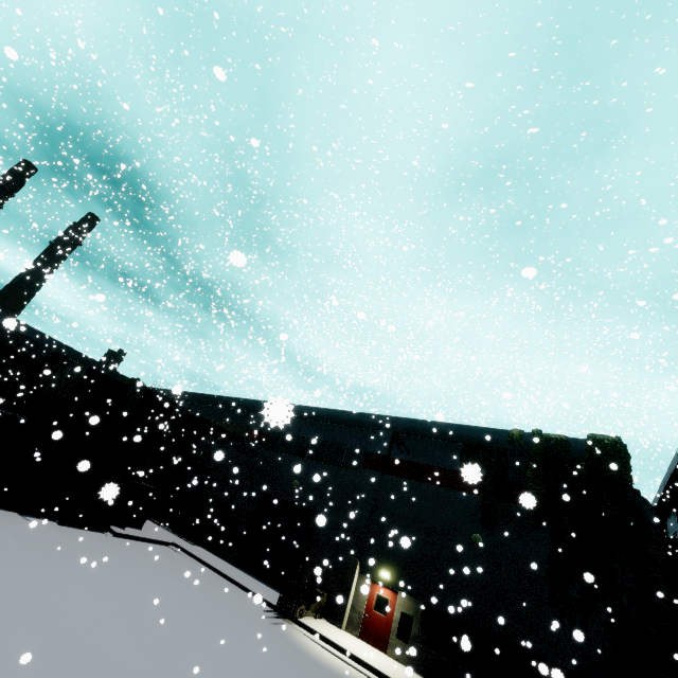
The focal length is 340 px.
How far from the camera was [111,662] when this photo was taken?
804 cm

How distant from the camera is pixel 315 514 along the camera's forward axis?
68.5ft

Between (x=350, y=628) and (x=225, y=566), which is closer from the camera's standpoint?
(x=350, y=628)

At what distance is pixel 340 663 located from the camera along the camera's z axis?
1300cm

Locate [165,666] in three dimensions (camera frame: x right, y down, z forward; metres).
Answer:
(-4.43, 8.38, 8.66)

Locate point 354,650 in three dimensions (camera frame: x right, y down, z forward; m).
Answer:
(0.64, 12.92, 14.04)

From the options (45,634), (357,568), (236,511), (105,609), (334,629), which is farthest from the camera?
(236,511)

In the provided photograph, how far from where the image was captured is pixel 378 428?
69.9 ft

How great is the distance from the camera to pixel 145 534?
21.0 meters

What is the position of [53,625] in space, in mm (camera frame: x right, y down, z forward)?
(-7284, 7311, 8648)

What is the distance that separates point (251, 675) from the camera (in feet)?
32.1

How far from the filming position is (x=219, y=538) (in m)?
23.0

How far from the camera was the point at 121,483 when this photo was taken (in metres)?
19.7

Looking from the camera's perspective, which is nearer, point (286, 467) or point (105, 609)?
point (105, 609)

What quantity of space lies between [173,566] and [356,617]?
31.6 feet

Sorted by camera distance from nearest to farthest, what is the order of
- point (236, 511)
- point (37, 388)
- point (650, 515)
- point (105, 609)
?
1. point (105, 609)
2. point (650, 515)
3. point (236, 511)
4. point (37, 388)

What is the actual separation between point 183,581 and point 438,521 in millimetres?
12427

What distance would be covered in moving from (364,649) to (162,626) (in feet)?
29.2

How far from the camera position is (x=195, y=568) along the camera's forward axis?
61.3 ft

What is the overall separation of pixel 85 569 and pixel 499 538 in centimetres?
1708

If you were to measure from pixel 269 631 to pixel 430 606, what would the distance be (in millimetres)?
7086

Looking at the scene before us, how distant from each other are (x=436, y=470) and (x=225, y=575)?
42.3 feet

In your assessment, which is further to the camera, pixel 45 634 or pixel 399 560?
pixel 399 560
